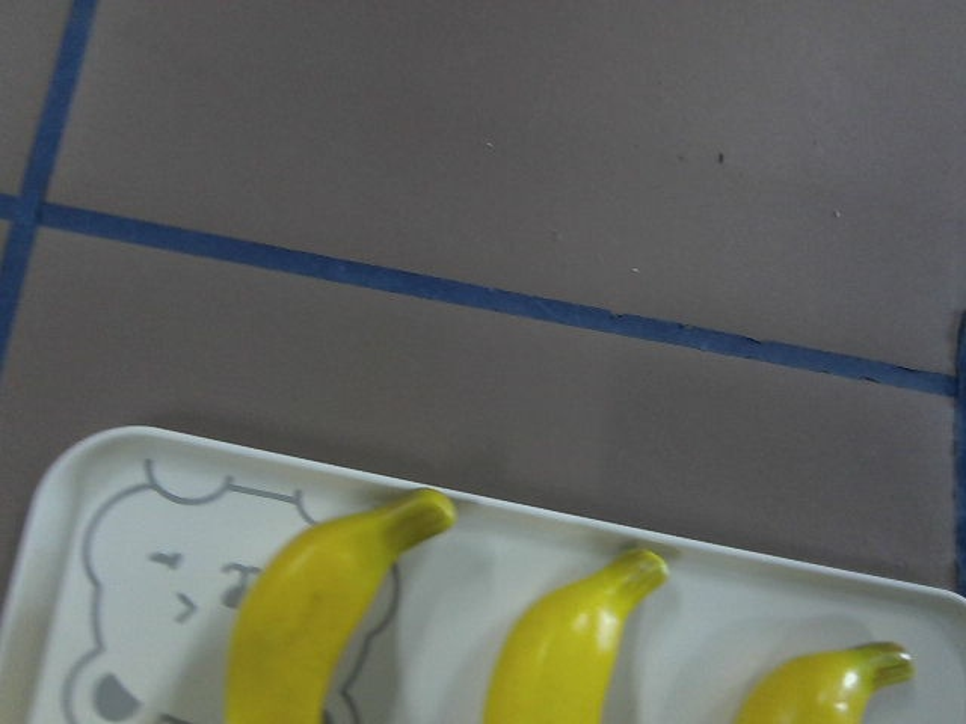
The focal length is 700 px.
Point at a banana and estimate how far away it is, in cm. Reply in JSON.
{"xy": [307, 602], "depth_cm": 23.1}
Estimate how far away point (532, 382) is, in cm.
29.2
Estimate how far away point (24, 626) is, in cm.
24.3
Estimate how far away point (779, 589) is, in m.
0.29
